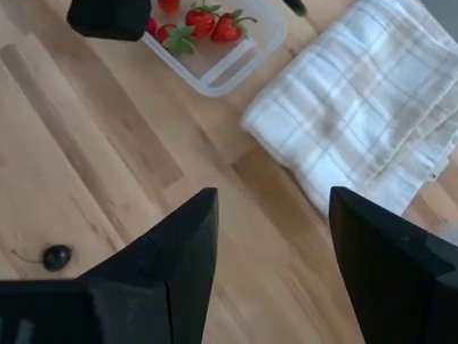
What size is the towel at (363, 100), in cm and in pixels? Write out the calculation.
True span: about 19.6 cm
Opposite edges: (309, 46), (437, 174)
Span in pixels = sqrt((437 - 309)^2 + (174 - 46)^2) = 181 px
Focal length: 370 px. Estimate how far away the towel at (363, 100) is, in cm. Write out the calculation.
Distance from the camera = focal length * true span / span in pixels = 370 * 19.6 / 181 = 40.1 cm
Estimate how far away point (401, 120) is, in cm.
40.1
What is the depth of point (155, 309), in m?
0.05
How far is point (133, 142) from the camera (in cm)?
39.4
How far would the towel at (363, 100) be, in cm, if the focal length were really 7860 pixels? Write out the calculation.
Distance from the camera = focal length * true span / span in pixels = 7860 * 19.6 / 181 = 851.1 cm
